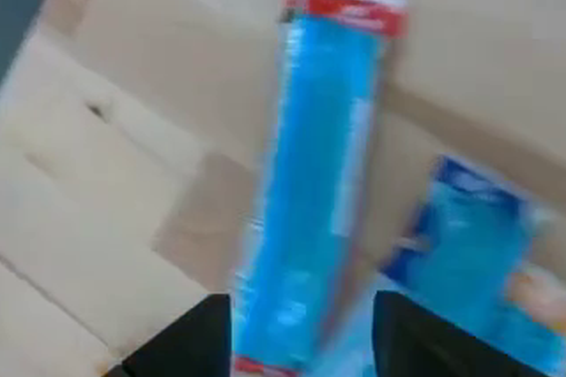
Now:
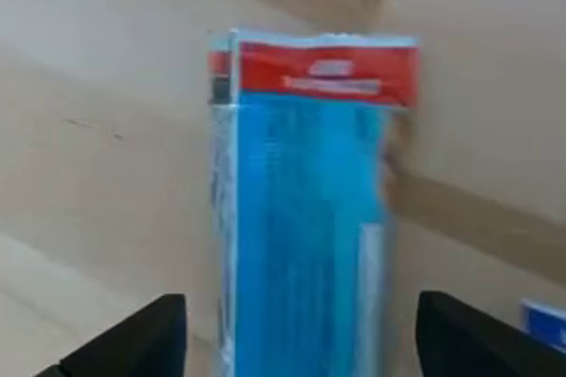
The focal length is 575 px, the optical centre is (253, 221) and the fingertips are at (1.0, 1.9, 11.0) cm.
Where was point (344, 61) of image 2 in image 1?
[362, 7]
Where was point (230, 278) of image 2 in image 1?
[276, 126]
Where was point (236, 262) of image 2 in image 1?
[280, 121]
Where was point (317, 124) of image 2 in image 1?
[342, 40]
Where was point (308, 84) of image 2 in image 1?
[340, 18]
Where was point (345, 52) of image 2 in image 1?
[364, 3]
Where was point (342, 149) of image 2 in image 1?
[354, 55]
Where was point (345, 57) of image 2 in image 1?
[363, 5]
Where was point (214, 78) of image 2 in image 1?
[287, 5]
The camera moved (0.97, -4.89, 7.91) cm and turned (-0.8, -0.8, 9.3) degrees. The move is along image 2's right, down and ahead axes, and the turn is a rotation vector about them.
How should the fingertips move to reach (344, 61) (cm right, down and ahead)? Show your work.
Match in image 1: (362, 7)
Lens distortion: small
Corrected for the turn = (362, 7) rotated by (0.8, 0.8, -9.3) degrees = (334, -18)
Disparity in y = -18 - 61 = -79 px
Pixels from centre = -18 - 221 = -239 px
Depth = (focal length * move down - pixels from centre * move ahead) / disparity = (575 * (-4.89) - (-239) * 7.91) / (-79) = (-2811.75 - (-1890.49)) / (-79) = -921.26 / (-79) = 11.7 cm
Right of the camera = (x - centre x) * depth / focal length = (344 - 253) * 11.7 / 575 = 1.9 cm
Down from the camera = (y - centre y) * depth / focal length = (61 - 221) * 11.7 / 575 = -3.3 cm
Offset = (right, down, depth) - fingertips = (1.9, -3.3, 11.7) - (1.0, 1.9, 11.0) = (0.9, -5.2, 0.7) cm
Would closing now pinch that exact spot? no
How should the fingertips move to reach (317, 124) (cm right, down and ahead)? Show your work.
Match in image 1: (342, 40)
Lens distortion: small
Corrected for the turn = (342, 40) rotated by (0.8, 0.8, -9.3) degrees = (319, 18)
Disparity in y = 18 - 124 = -106 px
Pixels from centre = 18 - 221 = -203 px
Depth = (focal length * move down - pixels from centre * move ahead) / disparity = (575 * (-4.89) - (-203) * 7.91) / (-106) = (-2811.75 - (-1605.73)) / (-106) = -1206.02 / (-106) = 11.4 cm
Right of the camera = (x - centre x) * depth / focal length = (317 - 253) * 11.4 / 575 = 1.3 cm
Down from the camera = (y - centre y) * depth / focal length = (124 - 221) * 11.4 / 575 = -1.9 cm
Offset = (right, down, depth) - fingertips = (1.3, -1.9, 11.4) - (1.0, 1.9, 11.0) = (0.3, -3.8, 0.4) cm
Would closing now pinch that exact spot? no
